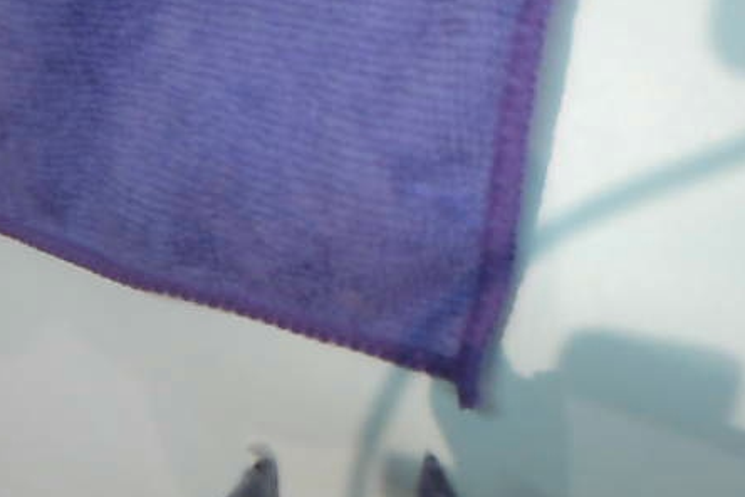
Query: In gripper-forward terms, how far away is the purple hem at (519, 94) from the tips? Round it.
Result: Around 5 cm
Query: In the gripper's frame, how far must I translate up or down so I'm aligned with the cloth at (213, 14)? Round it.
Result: 3 cm up
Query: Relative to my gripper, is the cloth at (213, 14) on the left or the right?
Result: Left
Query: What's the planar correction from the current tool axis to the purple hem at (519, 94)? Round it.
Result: 2 cm to the right / 3 cm up
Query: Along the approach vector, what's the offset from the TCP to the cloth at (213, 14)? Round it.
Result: Around 8 cm
